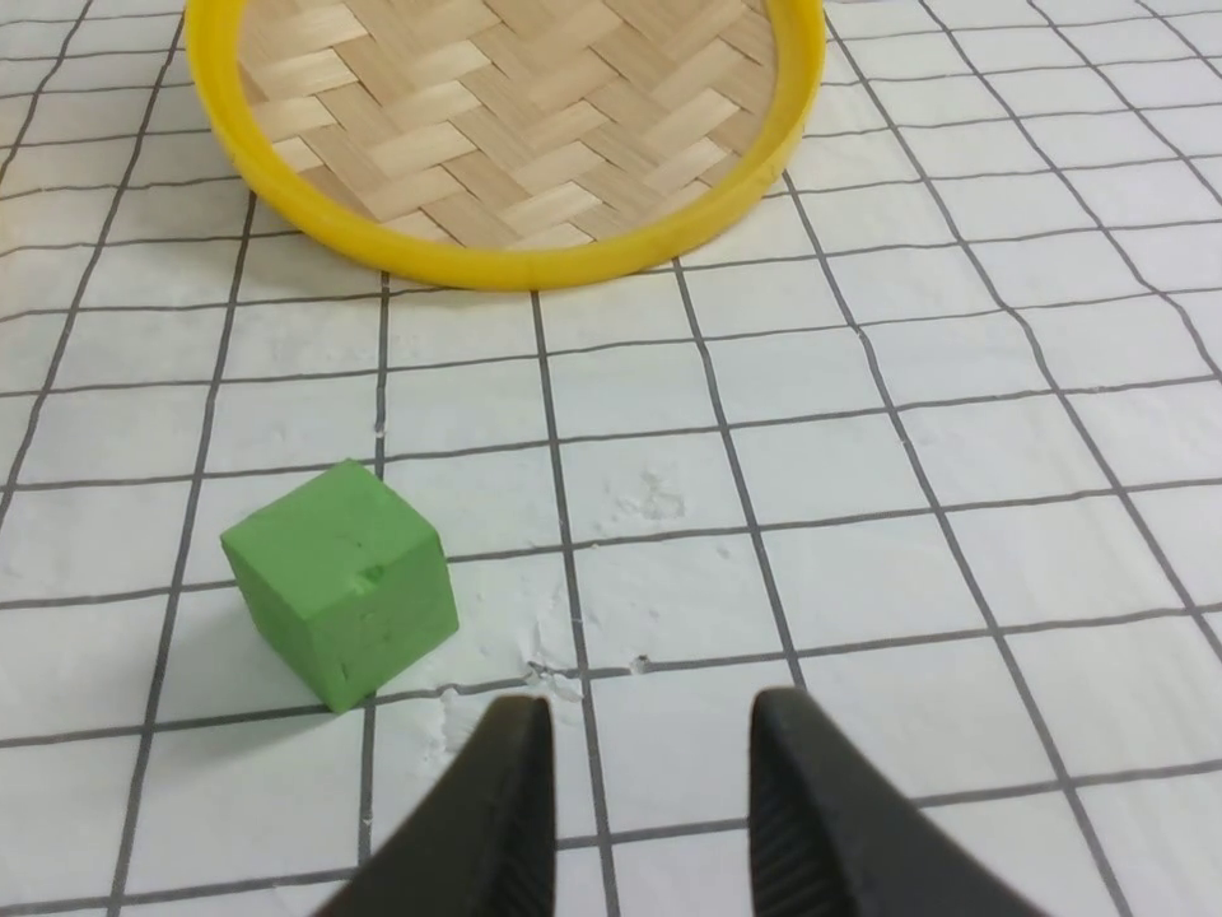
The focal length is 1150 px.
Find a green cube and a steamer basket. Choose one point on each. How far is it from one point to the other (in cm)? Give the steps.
Green cube: at (337, 558), depth ≈ 24.1 cm
Steamer basket: at (512, 144), depth ≈ 41.1 cm
Difference across the image ≈ 13.8 cm
Depth difference = 41.1 - 24.1 = 17.0 cm
Distance = sqrt(difference across the image^2 + depth difference^2) = sqrt(13.8^2 + 17.0^2) = 21.9 cm
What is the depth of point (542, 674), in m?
0.26
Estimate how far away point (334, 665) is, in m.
0.24
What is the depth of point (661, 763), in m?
0.24
